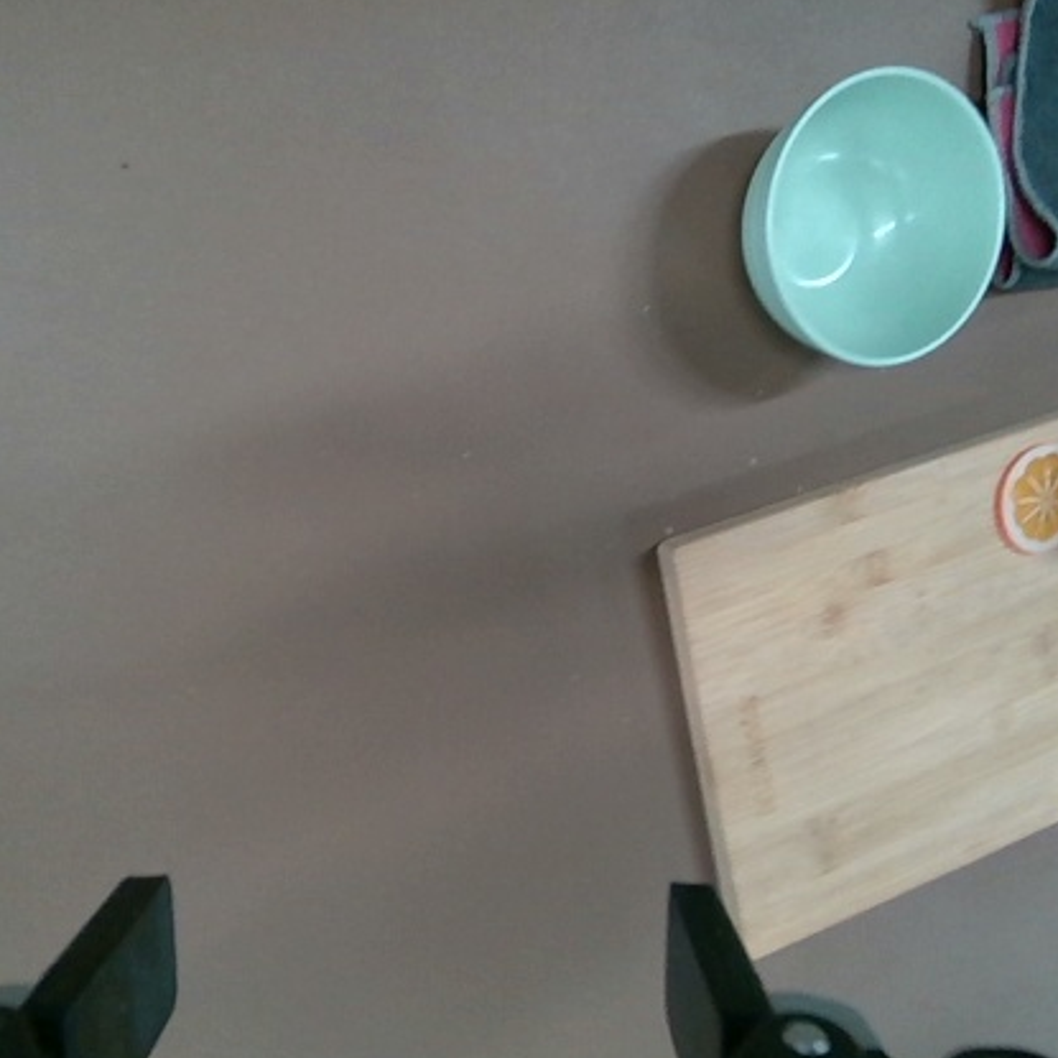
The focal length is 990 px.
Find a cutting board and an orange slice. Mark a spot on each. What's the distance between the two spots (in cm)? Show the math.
Cutting board: at (885, 664), depth ≈ 51.3 cm
Orange slice: at (1038, 493), depth ≈ 51.3 cm
Offset in the image plane ≈ 12.1 cm
Depth offset = 51.3 - 51.3 = 0.0 cm
Distance = √(offset in the image plane² + depth offset²) = √(12.1² + 0.0²) = 12.1 cm
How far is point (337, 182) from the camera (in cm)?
39.7
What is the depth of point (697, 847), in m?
0.517
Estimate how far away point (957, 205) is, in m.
0.436
